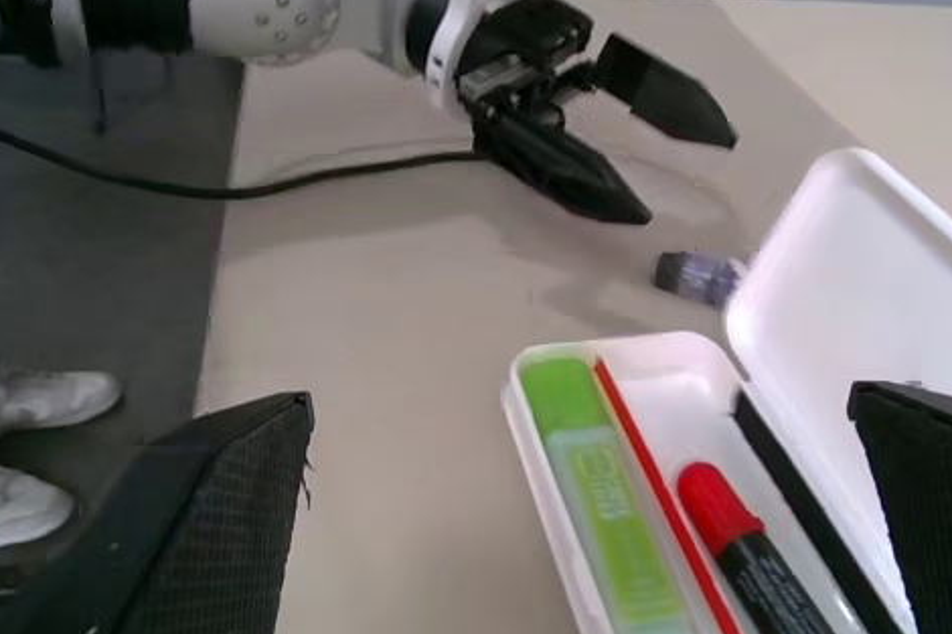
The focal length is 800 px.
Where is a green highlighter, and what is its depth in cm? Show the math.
Position in the image: (584, 444)
Endpoints: (574, 516), (634, 493)
Apparent size = √((634 - 574)² + (516 - 493)²) = 64 px
True size ≈ 2.1 cm
Distance from the camera = focal length × true size / apparent size = 800 × 2.1 / 64 = 26.2 cm
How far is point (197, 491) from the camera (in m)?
0.069
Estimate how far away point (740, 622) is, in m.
0.244
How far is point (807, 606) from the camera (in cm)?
23.9
